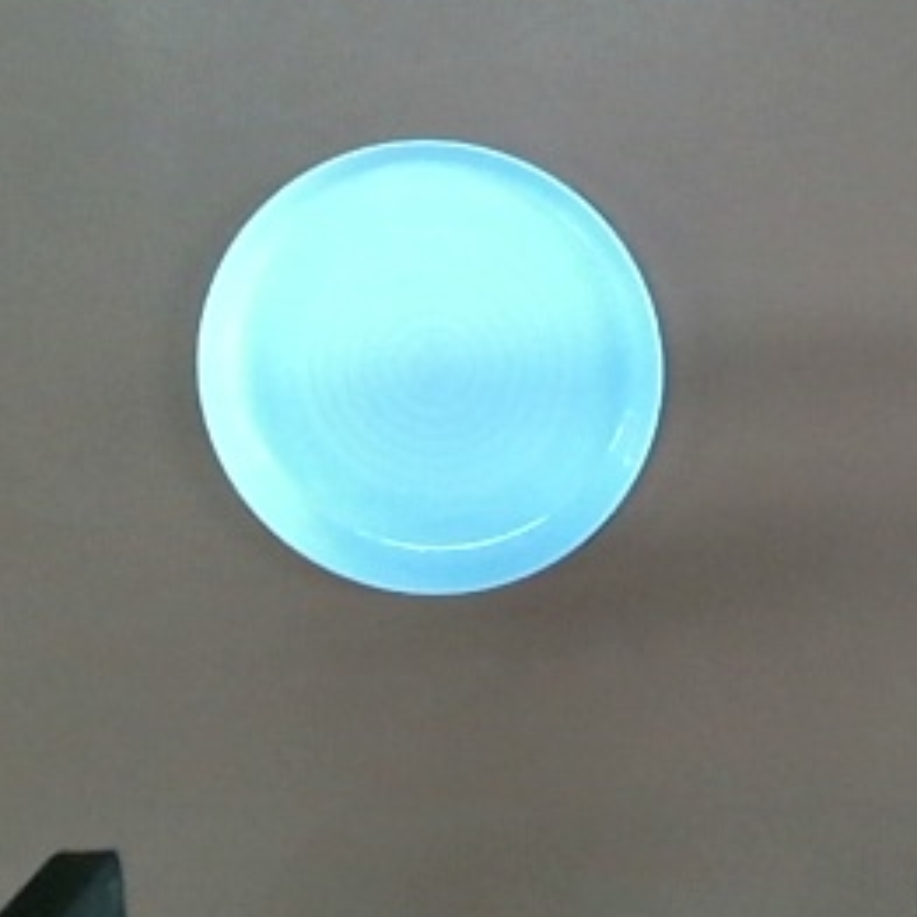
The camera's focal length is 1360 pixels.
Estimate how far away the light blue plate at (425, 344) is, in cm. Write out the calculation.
True span ≈ 18.5 cm
Edge pixels: (197, 367), (663, 367)
Span in the image = 663 − 197 = 466 px
Distance = focal length × true span / span in the image = 1360 × 18.5 / 466 = 54.0 cm
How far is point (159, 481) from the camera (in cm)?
56.2
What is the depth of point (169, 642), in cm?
57.7
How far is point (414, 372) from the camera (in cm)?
55.1
